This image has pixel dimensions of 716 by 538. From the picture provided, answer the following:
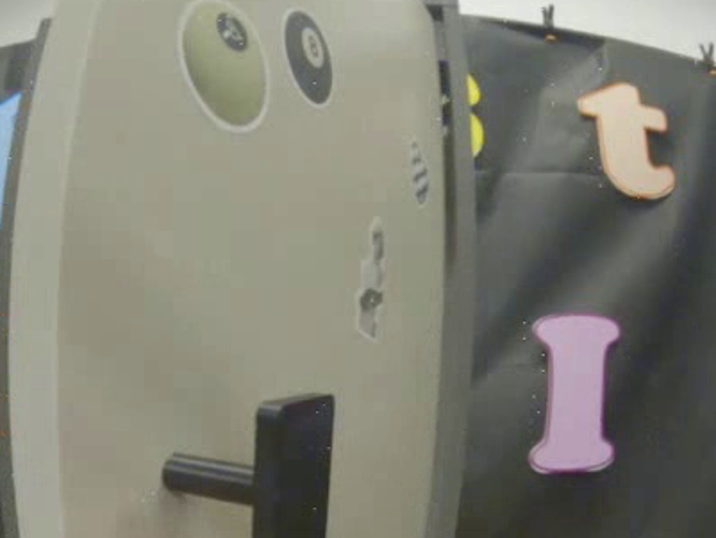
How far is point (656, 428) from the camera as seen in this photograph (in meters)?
0.904

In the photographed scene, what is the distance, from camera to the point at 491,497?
2.931ft

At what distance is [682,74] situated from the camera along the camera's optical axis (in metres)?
1.043

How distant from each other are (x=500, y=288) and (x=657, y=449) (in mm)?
444

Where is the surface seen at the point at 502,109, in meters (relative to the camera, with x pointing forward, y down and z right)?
(1.033, -0.356, 0.277)

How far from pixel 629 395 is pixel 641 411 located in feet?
0.139

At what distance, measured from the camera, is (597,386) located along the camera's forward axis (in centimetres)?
92.1

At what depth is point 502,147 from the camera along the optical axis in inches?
40.05

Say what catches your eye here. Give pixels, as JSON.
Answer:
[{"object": "door handle", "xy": [293, 531]}, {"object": "cabinet door", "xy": [224, 335]}]

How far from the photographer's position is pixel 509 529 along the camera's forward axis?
2.887 ft

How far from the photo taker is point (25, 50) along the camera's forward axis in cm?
106.8

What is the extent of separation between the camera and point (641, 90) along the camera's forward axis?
1035 mm

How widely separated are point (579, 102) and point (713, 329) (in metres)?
0.544

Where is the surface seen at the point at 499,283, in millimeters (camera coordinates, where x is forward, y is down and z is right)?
(970, 20, 241)

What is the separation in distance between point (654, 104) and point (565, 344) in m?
0.618
